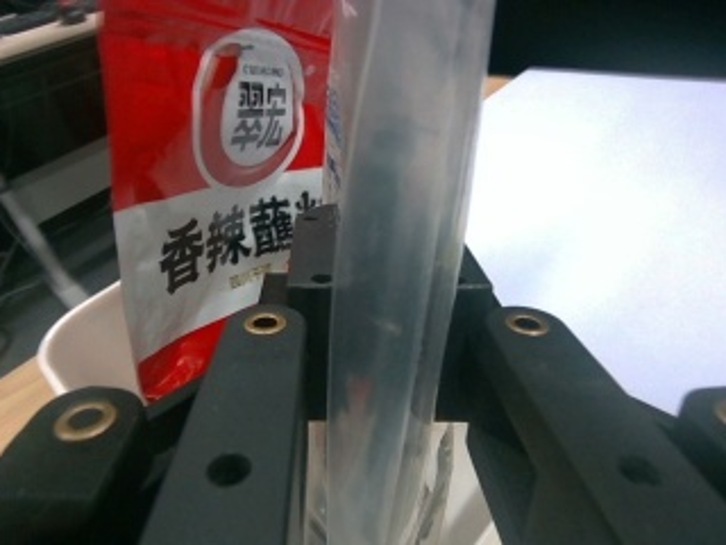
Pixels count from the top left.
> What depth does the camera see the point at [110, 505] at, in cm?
About 5.2 centimeters.
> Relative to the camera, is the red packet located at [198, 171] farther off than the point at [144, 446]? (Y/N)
Y.
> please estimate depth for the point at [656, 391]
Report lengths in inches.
About 9.7 inches.
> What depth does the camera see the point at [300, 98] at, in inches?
About 8.7 inches.
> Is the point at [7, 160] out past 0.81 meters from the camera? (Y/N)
Y.
